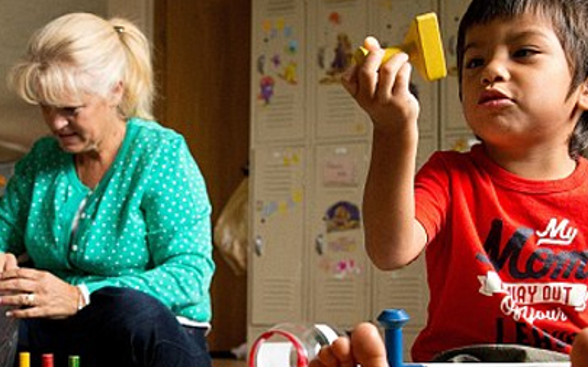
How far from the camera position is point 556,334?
3.09 ft

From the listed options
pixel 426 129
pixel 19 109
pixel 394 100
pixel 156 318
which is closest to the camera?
pixel 394 100

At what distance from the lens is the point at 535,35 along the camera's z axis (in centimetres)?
96

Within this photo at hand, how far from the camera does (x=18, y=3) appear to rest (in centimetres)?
529

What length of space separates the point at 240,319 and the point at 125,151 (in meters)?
2.29

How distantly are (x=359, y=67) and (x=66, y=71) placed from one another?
102 cm

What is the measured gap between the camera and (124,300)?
1.57m

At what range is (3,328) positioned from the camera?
5.37ft

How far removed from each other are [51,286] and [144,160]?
0.33m

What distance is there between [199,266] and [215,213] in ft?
7.91

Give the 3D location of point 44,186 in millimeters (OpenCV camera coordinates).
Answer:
(-499, 6, 1796)

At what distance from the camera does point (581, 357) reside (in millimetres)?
594

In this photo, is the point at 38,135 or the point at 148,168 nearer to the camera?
the point at 148,168

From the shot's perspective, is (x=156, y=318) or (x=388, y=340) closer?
(x=388, y=340)

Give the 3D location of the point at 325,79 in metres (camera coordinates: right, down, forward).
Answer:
(0.13, -0.42, 3.68)

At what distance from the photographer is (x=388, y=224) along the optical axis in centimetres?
84

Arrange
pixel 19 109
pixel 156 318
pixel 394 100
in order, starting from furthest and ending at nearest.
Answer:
pixel 19 109 → pixel 156 318 → pixel 394 100

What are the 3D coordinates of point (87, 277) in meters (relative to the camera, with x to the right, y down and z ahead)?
(-0.40, 0.18, 1.73)

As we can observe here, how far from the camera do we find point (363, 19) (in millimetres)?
3651

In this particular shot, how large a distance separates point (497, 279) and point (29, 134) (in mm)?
8685

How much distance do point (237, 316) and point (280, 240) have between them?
51 centimetres

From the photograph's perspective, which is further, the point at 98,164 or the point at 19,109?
the point at 19,109

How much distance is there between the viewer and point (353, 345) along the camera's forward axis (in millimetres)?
614
